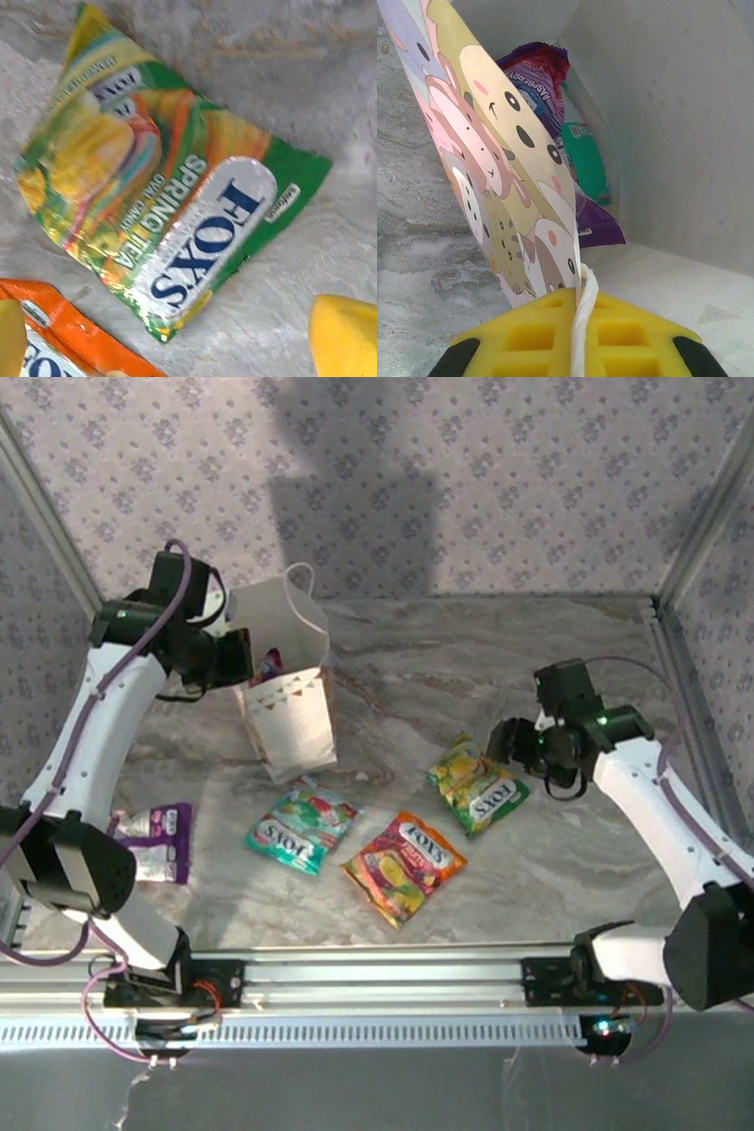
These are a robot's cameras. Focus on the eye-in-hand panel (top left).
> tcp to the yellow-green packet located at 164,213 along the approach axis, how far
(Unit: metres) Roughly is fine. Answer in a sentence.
Along the tool axis, the yellow-green packet located at 164,213 sits beyond the tool tip by 0.10 m.
